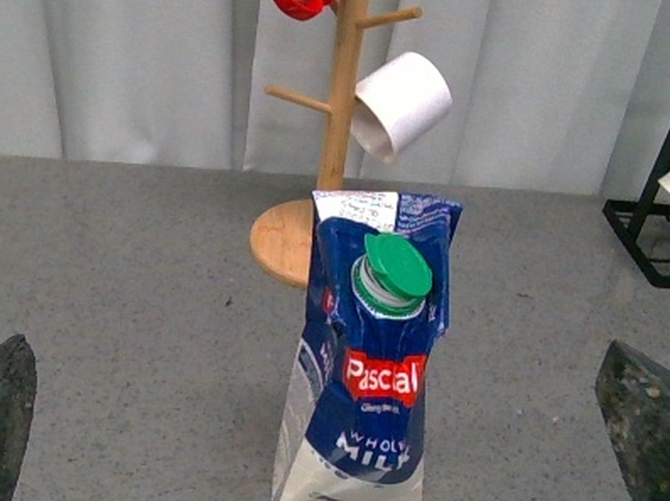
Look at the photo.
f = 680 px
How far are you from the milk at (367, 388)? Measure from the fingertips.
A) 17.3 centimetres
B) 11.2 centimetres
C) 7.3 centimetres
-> A
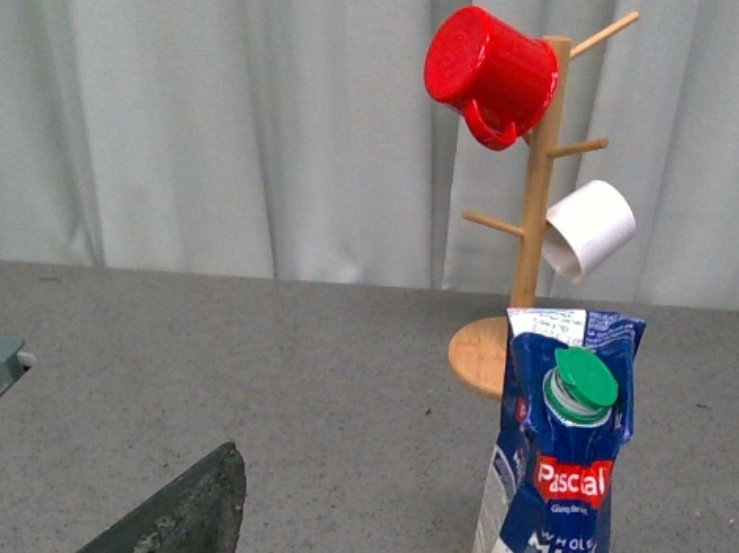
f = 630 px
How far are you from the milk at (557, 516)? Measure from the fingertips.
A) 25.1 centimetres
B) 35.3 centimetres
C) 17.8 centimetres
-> C
